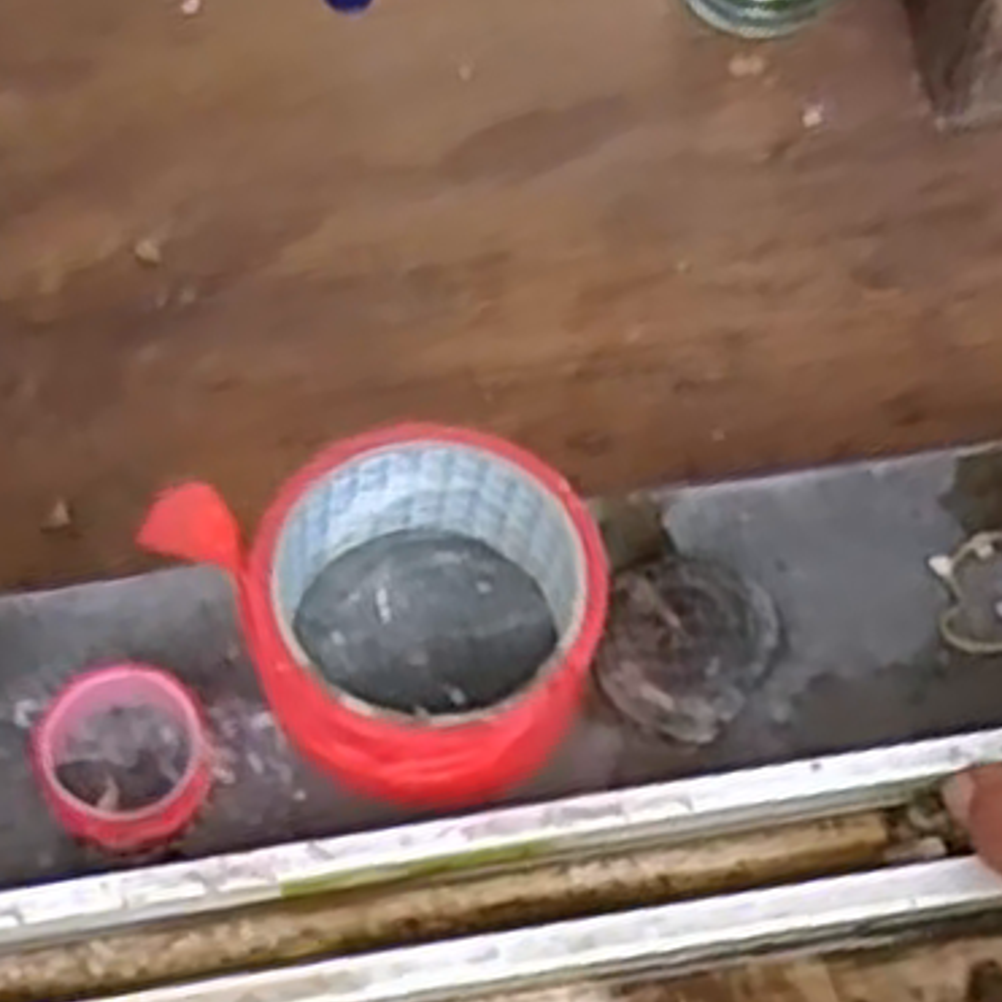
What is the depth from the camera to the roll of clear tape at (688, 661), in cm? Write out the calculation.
Opposite edges: (688, 553), (688, 747)
True span across the view ≈ 5.2 cm
Apparent span = 747 - 553 = 194 px
Focal length ≈ 1850 px
Distance = focal length * true span / apparent span = 1850 * 5.2 / 194 = 49.6 cm
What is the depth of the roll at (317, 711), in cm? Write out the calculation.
Opposite edges: (135, 539), (603, 539)
True span across the view ≈ 12.4 cm
Apparent span = 603 - 135 = 468 px
Distance = focal length * true span / apparent span = 1850 * 12.4 / 468 = 49.0 cm
